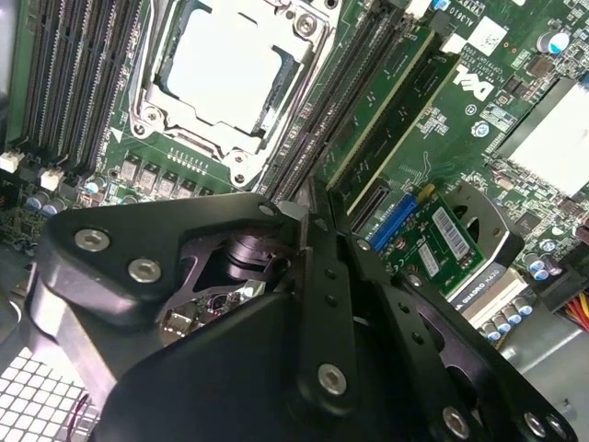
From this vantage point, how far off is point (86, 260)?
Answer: The camera is 7cm from point (86, 260).
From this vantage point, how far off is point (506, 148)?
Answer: The camera is 18cm from point (506, 148).
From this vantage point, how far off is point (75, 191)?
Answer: The camera is 20cm from point (75, 191).
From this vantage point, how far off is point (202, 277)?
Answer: The camera is 11cm from point (202, 277).
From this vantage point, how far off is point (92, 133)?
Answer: The camera is 18cm from point (92, 133).
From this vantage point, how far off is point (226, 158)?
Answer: The camera is 19cm from point (226, 158).
